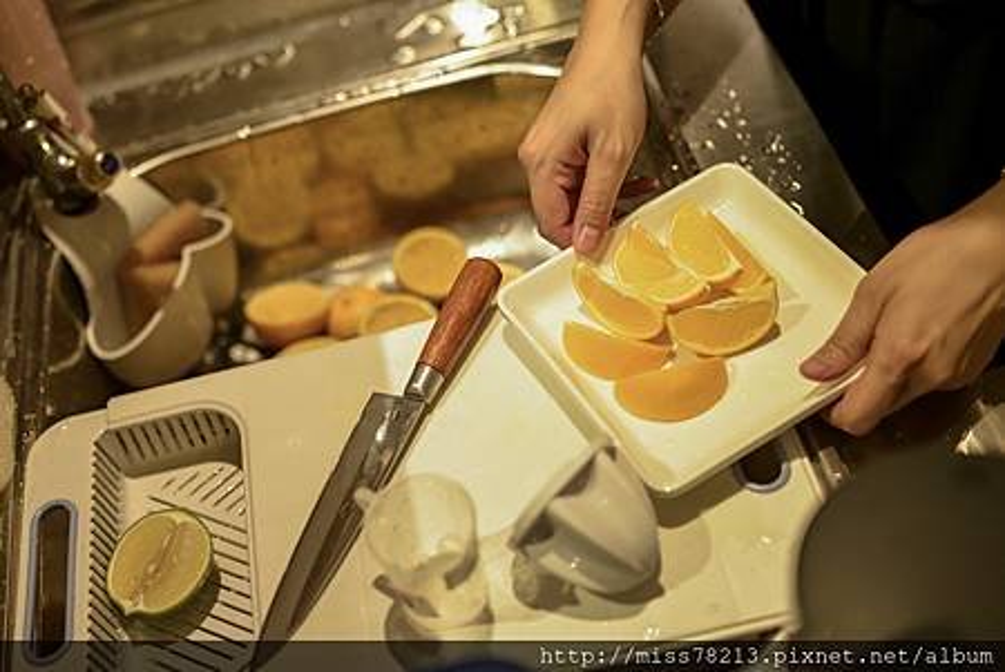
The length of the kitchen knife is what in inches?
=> 10.3in
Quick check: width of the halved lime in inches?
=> 2.0in
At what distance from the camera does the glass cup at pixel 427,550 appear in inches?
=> 36.4in
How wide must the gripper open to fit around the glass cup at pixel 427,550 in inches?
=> 2.1in
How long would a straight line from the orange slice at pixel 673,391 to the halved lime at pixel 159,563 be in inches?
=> 12.0in
